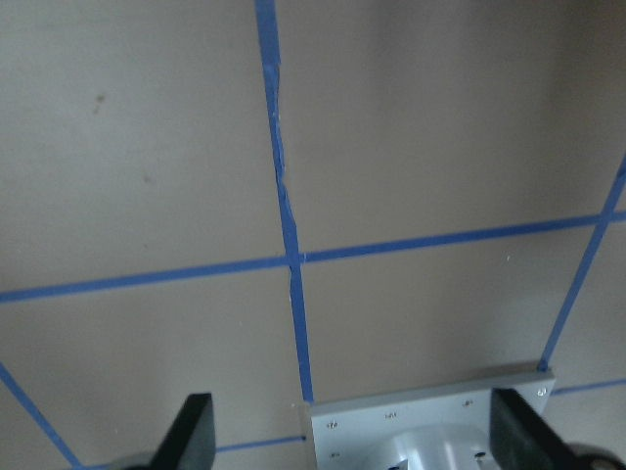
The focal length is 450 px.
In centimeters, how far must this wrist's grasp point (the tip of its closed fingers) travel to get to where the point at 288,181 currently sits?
16.1

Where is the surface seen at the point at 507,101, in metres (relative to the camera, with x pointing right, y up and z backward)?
(0.116, 0.081, -0.273)

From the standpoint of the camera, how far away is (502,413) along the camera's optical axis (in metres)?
0.135

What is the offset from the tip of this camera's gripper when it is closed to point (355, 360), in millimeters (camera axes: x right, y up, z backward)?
(26, -55, -253)

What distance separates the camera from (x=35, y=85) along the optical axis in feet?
0.769

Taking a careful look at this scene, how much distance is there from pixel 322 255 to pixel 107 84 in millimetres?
174

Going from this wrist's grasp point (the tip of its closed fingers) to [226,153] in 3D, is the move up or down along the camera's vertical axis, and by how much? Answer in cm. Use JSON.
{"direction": "up", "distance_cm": 10.8}

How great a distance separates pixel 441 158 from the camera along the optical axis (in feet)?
0.958

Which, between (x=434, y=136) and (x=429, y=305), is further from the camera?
(x=429, y=305)

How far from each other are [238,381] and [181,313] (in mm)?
100

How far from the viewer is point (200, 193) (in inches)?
11.26

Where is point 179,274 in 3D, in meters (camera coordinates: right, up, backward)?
(-0.096, -0.027, -0.325)

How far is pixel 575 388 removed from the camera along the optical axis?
0.493m

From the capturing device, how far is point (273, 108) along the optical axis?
0.845ft

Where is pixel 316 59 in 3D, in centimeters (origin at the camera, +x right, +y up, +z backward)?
(0.1, 9.5, -24.4)

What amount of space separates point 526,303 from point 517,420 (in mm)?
297

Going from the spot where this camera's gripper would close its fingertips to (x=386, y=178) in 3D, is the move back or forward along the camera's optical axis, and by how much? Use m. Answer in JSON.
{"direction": "forward", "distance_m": 0.136}

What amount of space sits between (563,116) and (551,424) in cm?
41.0

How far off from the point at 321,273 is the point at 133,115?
0.552 feet

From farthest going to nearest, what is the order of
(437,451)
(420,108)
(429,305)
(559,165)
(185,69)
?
(437,451)
(429,305)
(559,165)
(420,108)
(185,69)

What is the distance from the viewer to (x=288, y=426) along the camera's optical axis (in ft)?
1.533

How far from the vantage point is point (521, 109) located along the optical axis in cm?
27.7

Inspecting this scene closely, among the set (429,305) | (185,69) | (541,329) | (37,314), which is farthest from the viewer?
(541,329)

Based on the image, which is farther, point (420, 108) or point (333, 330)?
point (333, 330)

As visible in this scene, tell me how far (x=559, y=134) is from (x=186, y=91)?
0.763 ft

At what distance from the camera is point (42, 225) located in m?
0.286

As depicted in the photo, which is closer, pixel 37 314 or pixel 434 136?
pixel 434 136
